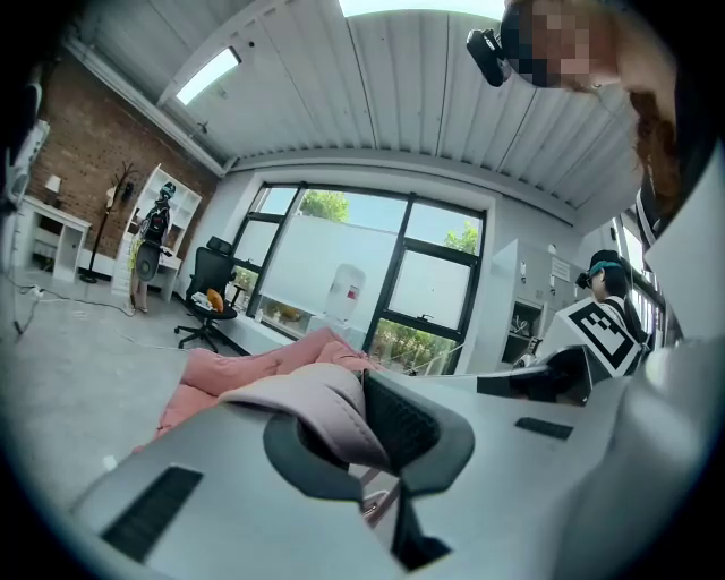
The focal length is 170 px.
Distance of the armchair seen at <227, 381> from the lens?

0.59 metres

Is it the surface at <220, 175> or the surface at <357, 178> that's closer to the camera?

the surface at <357, 178>

How far does the armchair seen at <227, 381> sit from the surface at <454, 146>?

2.71 metres

Taking 3 metres as the threshold, is the surface at <478, 244> beyond it from the camera?

no

How far is the surface at <357, 178> to the surface at <220, 175>?

2.87 metres

